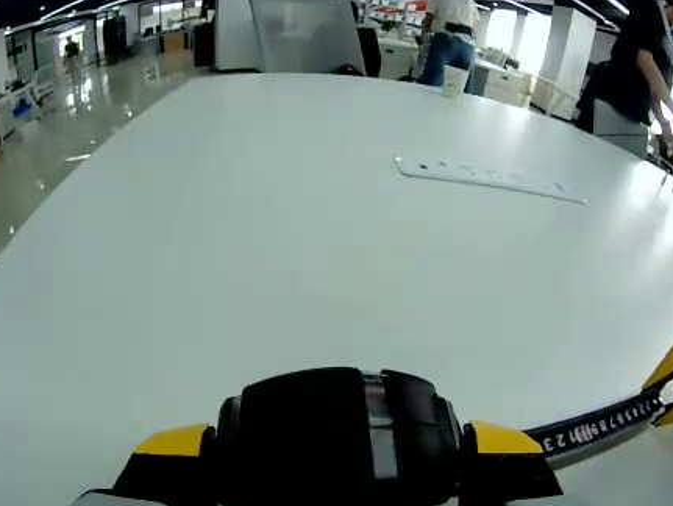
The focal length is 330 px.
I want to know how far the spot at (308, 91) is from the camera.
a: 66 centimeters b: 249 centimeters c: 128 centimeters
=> a
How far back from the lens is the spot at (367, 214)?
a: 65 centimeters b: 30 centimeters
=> b
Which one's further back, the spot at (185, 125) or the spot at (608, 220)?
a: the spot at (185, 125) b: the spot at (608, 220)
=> a
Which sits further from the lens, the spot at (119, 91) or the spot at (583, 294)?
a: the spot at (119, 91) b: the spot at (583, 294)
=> a
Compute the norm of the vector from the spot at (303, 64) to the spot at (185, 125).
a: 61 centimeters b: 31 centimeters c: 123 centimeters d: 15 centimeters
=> a
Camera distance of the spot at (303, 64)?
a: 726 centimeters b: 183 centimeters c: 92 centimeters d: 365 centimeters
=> c
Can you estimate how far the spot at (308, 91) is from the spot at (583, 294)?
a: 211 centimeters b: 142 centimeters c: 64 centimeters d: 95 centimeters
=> c
